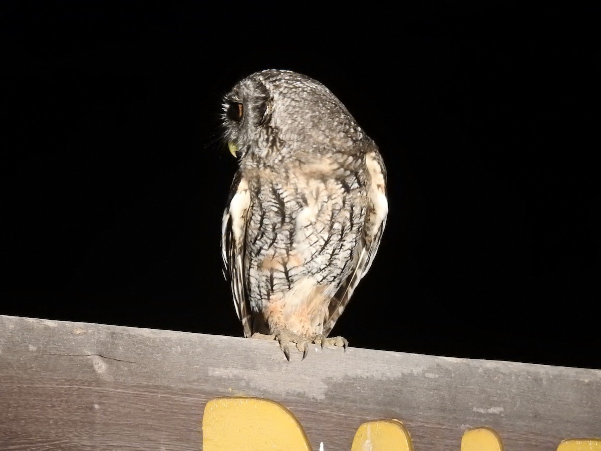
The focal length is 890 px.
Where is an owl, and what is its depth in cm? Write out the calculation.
Position in the image: (298, 207)
Endpoints: (293, 72), (303, 356)
Size in pixels = √((303 − 293)² + (356 − 72)²) = 284 px
True size ≈ 20.5 cm
Distance = focal length × true size / size in pixels = 890 × 20.5 / 284 = 64.2 cm
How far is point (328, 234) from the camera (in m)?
0.632
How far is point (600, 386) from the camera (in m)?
0.522
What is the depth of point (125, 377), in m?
0.461
